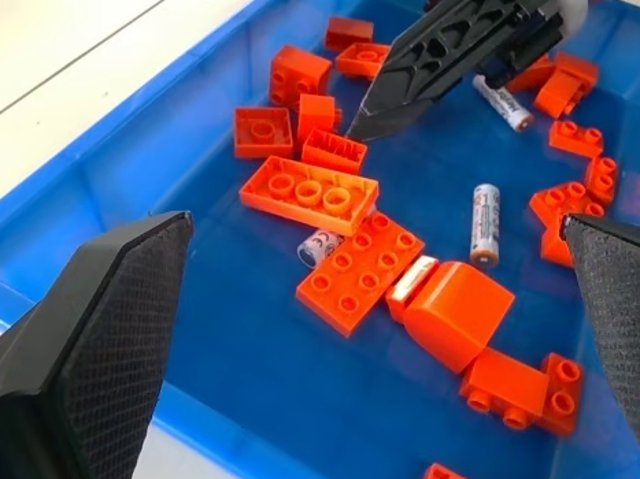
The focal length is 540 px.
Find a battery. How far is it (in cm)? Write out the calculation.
Location: (518, 118)
Endpoints: (476, 75), (527, 127)
Span in pixels = √((527 - 476)² + (127 - 75)²) = 73 px
True span ≈ 4.6 cm
Depth = focal length × true span / span in pixels = 540 × 4.6 / 73 = 34.0 cm
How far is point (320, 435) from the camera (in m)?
0.203
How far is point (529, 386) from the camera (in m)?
0.208
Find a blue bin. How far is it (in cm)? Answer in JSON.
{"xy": [333, 423], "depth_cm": 20.6}
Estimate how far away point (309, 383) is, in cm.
21.5
